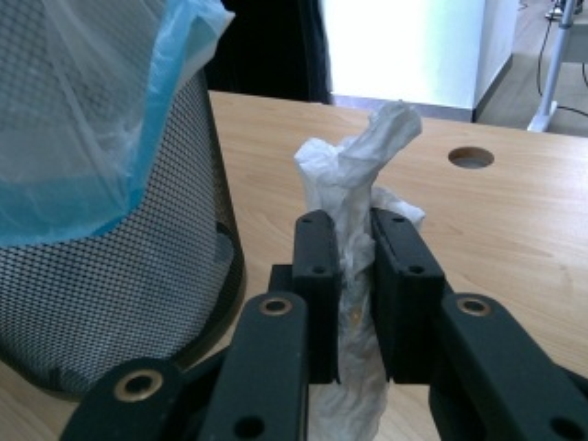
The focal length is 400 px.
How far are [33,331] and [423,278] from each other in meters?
0.238

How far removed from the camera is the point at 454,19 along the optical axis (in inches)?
60.18

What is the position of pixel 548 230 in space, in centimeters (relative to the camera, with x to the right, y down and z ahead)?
(21.8, 0.9, 32.9)

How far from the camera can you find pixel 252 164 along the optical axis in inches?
19.69

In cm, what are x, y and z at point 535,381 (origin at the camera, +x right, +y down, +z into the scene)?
(3.2, 2.2, 5.1)

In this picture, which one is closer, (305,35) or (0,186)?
(0,186)

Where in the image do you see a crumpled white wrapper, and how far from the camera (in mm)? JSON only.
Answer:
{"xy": [359, 208], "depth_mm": 101}

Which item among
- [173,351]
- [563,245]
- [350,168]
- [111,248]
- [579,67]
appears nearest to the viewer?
[350,168]

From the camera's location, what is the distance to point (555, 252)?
0.309 meters

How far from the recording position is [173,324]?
0.272 m

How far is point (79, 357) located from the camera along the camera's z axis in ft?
0.827

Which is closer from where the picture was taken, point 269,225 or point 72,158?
point 72,158

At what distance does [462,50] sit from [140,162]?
1.735 metres

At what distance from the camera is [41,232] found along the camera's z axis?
0.166 m

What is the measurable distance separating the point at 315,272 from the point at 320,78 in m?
1.819

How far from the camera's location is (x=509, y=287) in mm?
291

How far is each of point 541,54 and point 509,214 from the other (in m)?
2.413

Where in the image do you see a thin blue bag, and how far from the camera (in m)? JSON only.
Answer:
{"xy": [37, 129], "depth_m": 0.152}

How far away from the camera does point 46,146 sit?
156 millimetres
